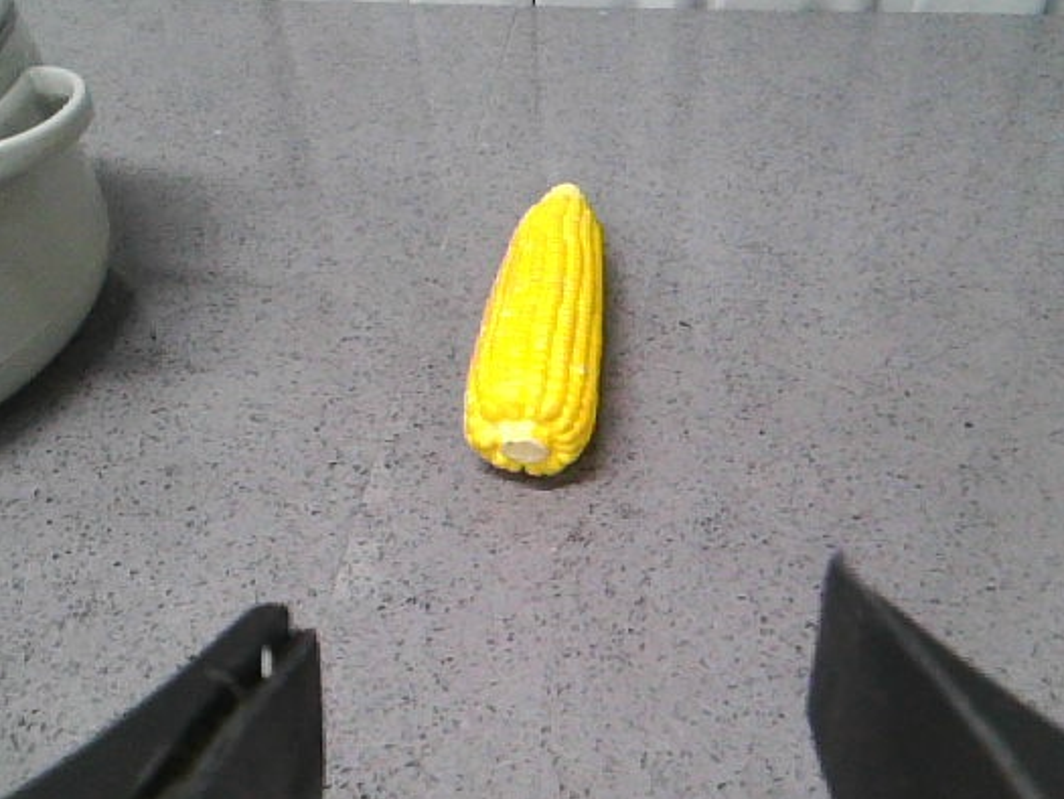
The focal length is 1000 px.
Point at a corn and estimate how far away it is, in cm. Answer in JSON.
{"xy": [536, 361], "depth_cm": 37.4}
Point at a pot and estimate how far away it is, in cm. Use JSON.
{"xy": [5, 230], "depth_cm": 37.6}
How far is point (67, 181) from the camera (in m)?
0.408
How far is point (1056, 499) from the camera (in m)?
0.378
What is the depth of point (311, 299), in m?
0.479
